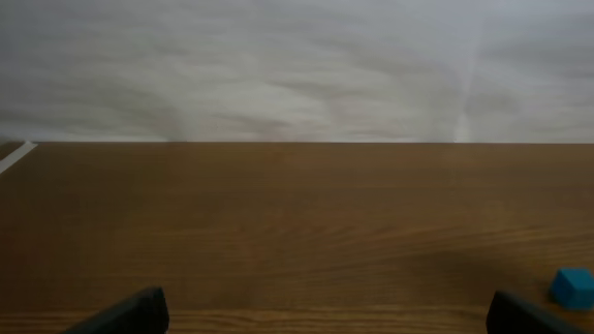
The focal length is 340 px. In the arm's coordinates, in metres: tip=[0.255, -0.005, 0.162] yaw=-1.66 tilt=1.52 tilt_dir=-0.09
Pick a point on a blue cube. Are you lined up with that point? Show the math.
Blue cube: at (575, 287)
Where the gripper would land if lowered vertically: below the image
Gap right in the image ~ 0.217 m
Gap up in the image ~ 0.163 m
Image right, in the arm's axes = (cos(yaw), sin(yaw)) = (cos(-1.66), sin(-1.66)) = (-0.089, -0.996)
Image up, in the arm's axes = (-sin(yaw), cos(yaw)) = (0.996, -0.089)
Move = gap right * image right + gap up * image up = 0.217 * (-0.089, -0.996) + 0.163 * (0.996, -0.089) = (0.143, -0.231) m
Goal = tip + move = (0.255, -0.005) + (0.143, -0.231) = (0.398, -0.236) m
Length of the move = sqrt(0.143**2 + (-0.231)**2) = 0.272 m
Lined up (within 0.02 m)? 0.272 >= 0.02, so no
